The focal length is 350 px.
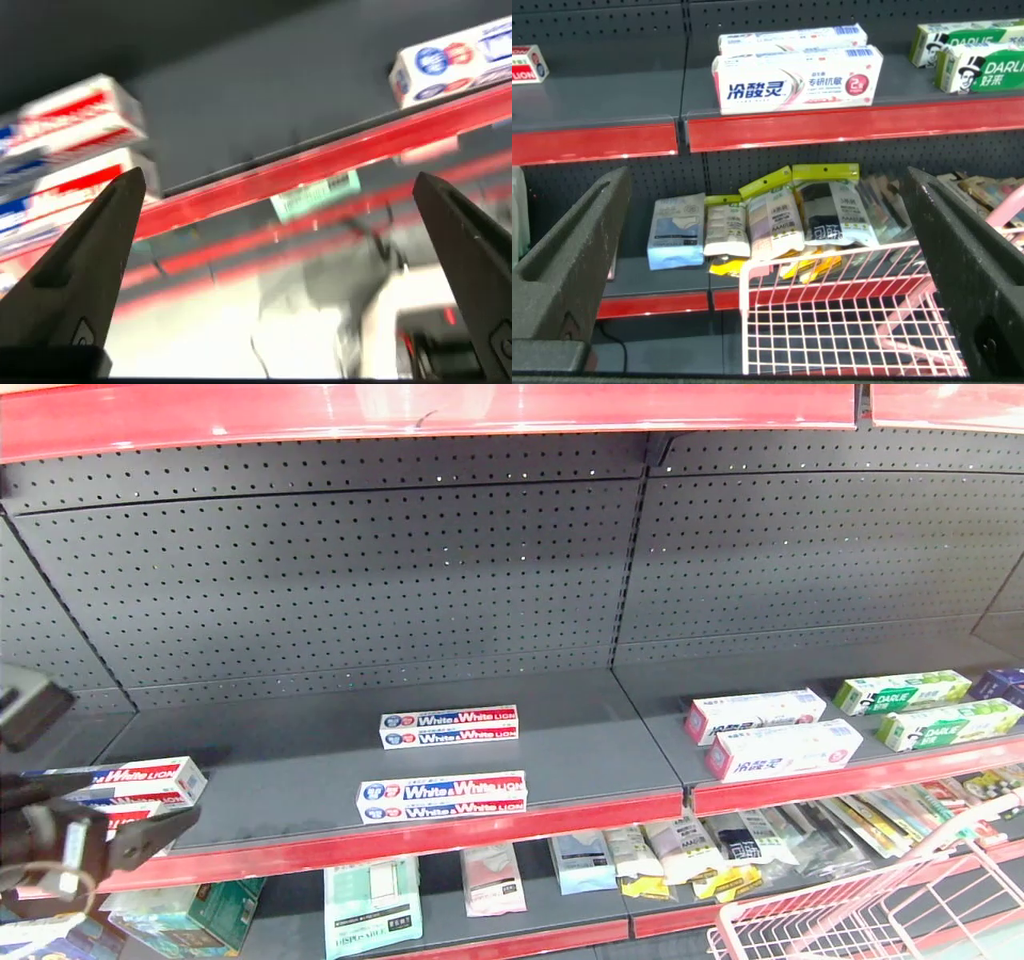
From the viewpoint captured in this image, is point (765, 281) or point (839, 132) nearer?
point (839, 132)

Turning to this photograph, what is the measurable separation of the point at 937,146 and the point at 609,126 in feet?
2.615

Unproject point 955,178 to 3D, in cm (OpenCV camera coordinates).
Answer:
(46.4, -3.3, 92.2)

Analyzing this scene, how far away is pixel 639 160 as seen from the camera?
83.1 cm

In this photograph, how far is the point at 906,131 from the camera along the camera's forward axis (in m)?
0.464

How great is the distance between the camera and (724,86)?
1.302 ft

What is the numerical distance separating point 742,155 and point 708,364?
61.0 centimetres

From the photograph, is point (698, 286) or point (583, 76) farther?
point (698, 286)

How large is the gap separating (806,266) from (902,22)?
0.498 metres

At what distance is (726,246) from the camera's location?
0.757 metres

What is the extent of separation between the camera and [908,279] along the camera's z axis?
0.759 m

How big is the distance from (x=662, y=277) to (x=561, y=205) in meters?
0.375

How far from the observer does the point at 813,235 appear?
719 millimetres

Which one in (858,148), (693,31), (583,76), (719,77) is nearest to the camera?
(719,77)

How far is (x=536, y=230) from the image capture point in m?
0.828

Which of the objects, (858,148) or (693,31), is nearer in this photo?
(693,31)

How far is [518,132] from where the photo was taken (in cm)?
39.8

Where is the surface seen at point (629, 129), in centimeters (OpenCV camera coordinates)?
(-16.6, -7.5, 41.2)

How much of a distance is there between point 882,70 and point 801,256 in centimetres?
39.0

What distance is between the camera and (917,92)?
470 millimetres

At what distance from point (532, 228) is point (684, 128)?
0.653 m

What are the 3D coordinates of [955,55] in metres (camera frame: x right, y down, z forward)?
(0.222, -0.162, 0.442)

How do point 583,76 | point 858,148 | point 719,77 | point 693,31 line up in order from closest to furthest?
point 719,77 → point 583,76 → point 693,31 → point 858,148
